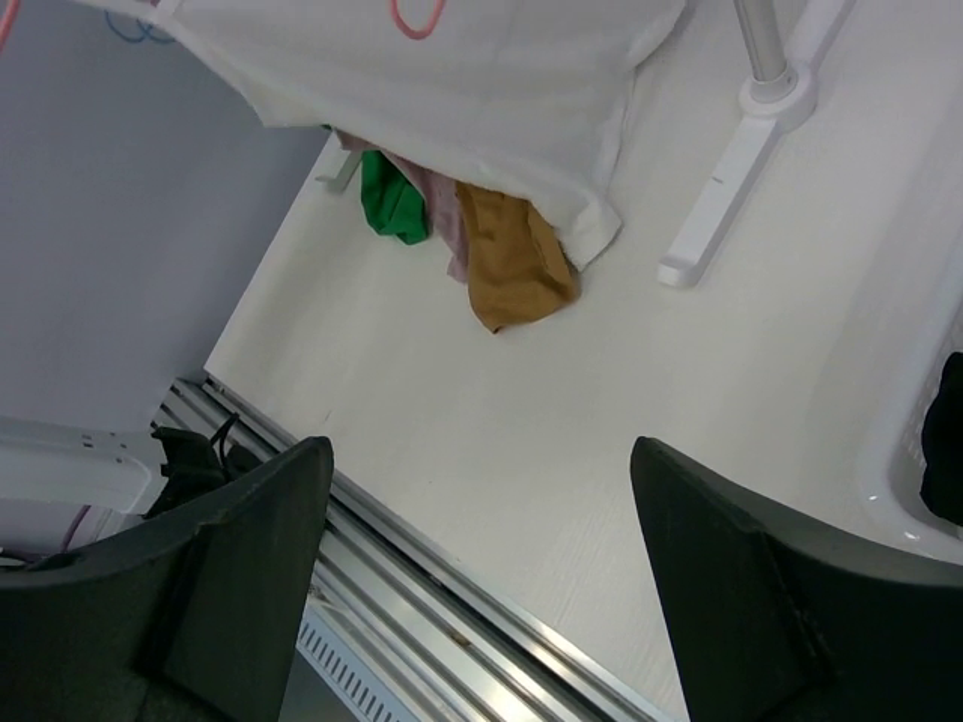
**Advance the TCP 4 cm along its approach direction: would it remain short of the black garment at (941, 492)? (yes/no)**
yes

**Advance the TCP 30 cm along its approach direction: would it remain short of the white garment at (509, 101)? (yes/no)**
yes

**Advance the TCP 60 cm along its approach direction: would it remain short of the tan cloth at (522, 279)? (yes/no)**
no

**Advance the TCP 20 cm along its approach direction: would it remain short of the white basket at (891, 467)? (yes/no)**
no

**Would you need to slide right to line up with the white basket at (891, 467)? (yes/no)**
yes

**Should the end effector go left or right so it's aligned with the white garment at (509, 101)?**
right

